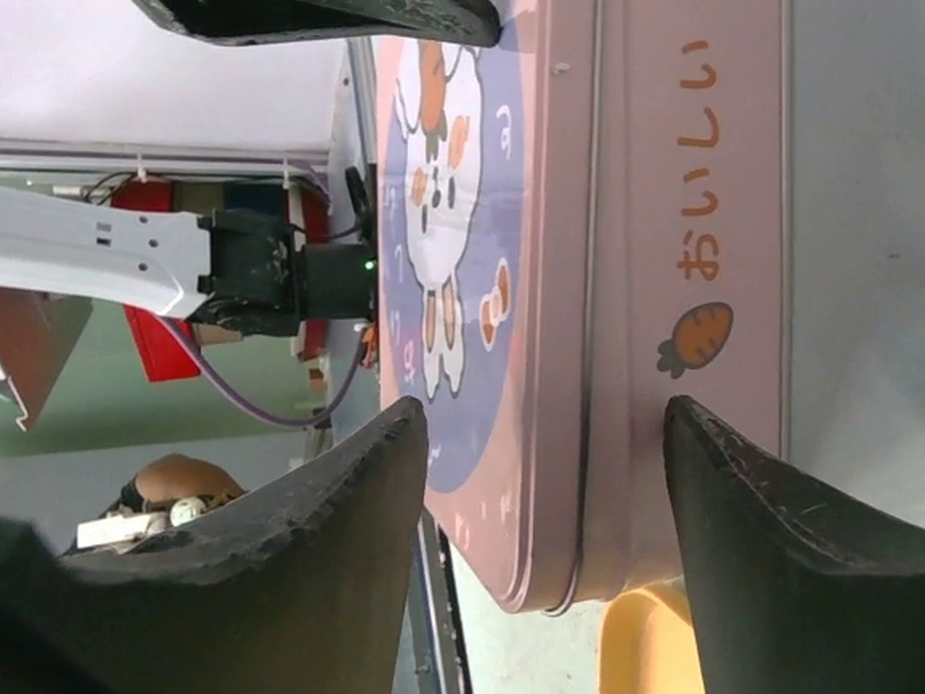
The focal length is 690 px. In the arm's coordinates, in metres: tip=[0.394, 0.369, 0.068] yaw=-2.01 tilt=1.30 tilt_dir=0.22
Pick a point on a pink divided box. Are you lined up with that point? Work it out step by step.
Pink divided box: at (582, 280)
Spot straight below the gripper: (543, 405)
Error right in the picture ≈ 0.010 m
Error up in the picture ≈ 0.027 m
Picture right, in the arm's axes = (cos(yaw), sin(yaw)) = (cos(-2.01), sin(-2.01)) = (-0.425, -0.905)
Picture up, in the arm's axes = (-sin(yaw), cos(yaw)) = (0.905, -0.425)
Move = error right * picture right + error up * picture up = 0.010 * (-0.425, -0.905) + 0.027 * (0.905, -0.425) = (0.020, -0.021) m
Target = tip + move = (0.394, 0.369) + (0.020, -0.021) = (0.414, 0.348) m
Distance to move = sqrt(0.020^2 + (-0.021)^2) = 0.029 m
Lined up (within 0.02 m)? 0.029 >= 0.02, so no
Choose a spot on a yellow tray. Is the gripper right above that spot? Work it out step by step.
Yellow tray: at (647, 646)
Spot straight below the gripper: (543, 405)
Error right in the picture ≈ -0.054 m, ignoring height (the point only appears right of the landing spot because of the viewpoint)
Error up in the picture ≈ -0.089 m
Picture right, in the arm's axes = (cos(yaw), sin(yaw)) = (cos(-2.01), sin(-2.01)) = (-0.425, -0.905)
Picture up, in the arm's axes = (-sin(yaw), cos(yaw)) = (0.905, -0.425)
Move = error right * picture right + error up * picture up = -0.054 * (-0.425, -0.905) + (-0.089) * (0.905, -0.425) = (-0.058, 0.087) m
Target = tip + move = (0.394, 0.369) + (-0.058, 0.087) = (0.336, 0.456) m
Distance to move = sqrt((-0.058)^2 + 0.087^2) = 0.105 m
Lined up (within 0.02 m)? 0.105 >= 0.02, so no
